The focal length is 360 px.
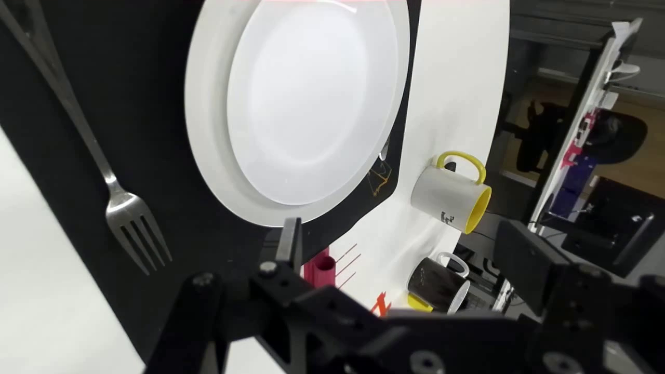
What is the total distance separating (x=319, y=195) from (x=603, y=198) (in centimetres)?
232.5

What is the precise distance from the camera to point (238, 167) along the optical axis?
272 millimetres

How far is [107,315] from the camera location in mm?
256

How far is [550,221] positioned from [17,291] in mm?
2692

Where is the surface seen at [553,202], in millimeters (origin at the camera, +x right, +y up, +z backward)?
(1572, -114, -2471)

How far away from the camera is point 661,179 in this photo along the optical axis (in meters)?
2.983

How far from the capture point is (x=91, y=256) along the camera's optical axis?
9.02 inches

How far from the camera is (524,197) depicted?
2.998 meters

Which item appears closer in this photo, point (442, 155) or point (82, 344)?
point (82, 344)

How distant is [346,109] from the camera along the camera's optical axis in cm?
34.5

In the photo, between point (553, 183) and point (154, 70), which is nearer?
point (154, 70)

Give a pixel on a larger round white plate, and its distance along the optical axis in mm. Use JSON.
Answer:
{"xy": [207, 104], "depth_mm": 228}

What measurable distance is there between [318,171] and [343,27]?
12.9 centimetres

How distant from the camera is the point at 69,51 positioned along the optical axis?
17.7 centimetres

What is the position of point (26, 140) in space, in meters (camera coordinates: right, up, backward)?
(-0.152, 0.023, -0.180)

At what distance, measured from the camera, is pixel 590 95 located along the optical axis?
1.767 metres

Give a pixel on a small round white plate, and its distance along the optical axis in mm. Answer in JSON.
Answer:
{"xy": [312, 88], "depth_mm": 304}

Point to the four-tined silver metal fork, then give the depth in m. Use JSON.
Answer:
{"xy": [91, 139], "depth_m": 0.197}

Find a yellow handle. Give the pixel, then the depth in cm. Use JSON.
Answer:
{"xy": [464, 155], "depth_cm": 54.2}

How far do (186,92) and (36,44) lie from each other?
70 millimetres

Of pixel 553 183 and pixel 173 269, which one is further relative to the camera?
pixel 553 183
